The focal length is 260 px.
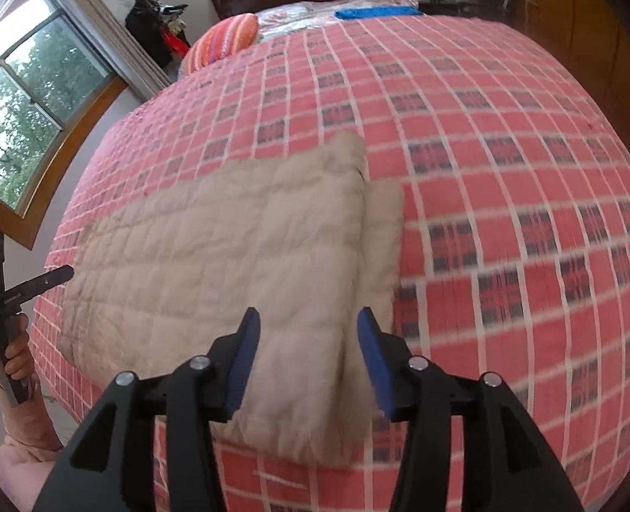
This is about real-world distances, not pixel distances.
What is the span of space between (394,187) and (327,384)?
0.16 m

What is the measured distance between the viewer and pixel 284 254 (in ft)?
0.63

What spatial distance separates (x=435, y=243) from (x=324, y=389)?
0.15 metres

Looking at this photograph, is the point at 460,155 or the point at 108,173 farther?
the point at 108,173

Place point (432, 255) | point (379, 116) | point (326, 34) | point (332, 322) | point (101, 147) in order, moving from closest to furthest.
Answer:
1. point (332, 322)
2. point (432, 255)
3. point (379, 116)
4. point (326, 34)
5. point (101, 147)

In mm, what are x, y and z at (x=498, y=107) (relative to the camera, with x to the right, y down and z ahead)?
(243, -194, 233)

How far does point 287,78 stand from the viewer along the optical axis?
0.37 m

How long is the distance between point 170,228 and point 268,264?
14.4 centimetres

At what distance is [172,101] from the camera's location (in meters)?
0.53

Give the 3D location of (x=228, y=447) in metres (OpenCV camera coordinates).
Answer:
(-0.079, 0.178, 0.181)

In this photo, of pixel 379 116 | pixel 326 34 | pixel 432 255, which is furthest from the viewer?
pixel 326 34

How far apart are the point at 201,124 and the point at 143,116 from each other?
0.41 meters

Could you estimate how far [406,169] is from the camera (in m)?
0.24

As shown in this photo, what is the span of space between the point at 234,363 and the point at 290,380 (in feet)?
0.27

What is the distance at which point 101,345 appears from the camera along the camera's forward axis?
0.22 m

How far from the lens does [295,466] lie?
16.3 centimetres

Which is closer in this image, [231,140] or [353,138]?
[353,138]

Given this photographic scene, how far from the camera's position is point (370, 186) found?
21.0 centimetres

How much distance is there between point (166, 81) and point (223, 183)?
2.25 metres

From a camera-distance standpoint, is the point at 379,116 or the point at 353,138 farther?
the point at 379,116

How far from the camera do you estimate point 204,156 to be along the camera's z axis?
0.35 meters

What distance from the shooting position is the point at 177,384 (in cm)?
6.3

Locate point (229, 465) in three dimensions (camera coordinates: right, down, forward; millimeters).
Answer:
(-79, 198, 174)
